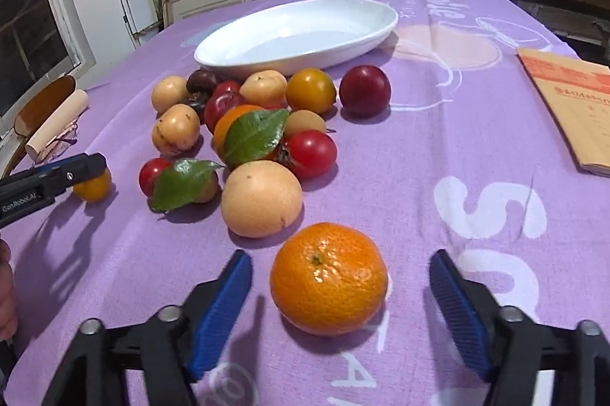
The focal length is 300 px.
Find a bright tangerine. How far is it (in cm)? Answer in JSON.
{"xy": [328, 279], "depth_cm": 10.1}
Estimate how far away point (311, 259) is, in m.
0.11
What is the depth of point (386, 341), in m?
0.12
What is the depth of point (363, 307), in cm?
10.3
